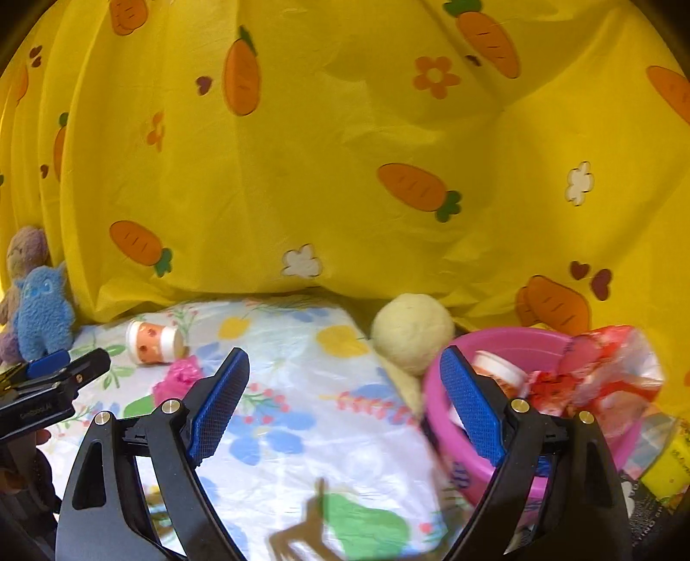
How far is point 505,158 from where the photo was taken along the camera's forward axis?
39.8cm

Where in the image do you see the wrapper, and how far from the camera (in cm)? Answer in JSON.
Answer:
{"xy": [177, 380], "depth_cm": 25.4}

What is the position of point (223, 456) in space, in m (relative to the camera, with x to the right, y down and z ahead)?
(-0.119, 0.174, 0.206)

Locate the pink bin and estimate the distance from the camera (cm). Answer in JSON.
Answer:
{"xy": [457, 436], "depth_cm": 15.3}

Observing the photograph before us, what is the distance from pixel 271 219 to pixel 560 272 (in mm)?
456

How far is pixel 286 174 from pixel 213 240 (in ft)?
0.519

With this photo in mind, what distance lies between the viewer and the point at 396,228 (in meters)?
0.497

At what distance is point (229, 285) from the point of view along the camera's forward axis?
455mm

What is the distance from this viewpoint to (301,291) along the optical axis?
0.536 m

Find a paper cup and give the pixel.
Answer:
[496, 371]

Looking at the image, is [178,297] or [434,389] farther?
[178,297]

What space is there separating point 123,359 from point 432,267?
24.23 inches

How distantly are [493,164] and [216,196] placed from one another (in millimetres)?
495

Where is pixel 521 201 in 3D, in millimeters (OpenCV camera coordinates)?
(326, -147, 390)

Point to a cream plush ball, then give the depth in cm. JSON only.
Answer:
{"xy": [412, 337], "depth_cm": 39.1}

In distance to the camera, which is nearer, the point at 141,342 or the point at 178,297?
the point at 141,342

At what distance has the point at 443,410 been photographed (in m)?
0.182

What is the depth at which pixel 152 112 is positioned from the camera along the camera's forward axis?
329 mm

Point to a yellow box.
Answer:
(669, 471)

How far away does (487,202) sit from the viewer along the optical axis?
0.457 metres

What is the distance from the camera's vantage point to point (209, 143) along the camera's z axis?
12.20 inches

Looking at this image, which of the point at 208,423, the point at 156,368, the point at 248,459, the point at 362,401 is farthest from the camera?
the point at 156,368
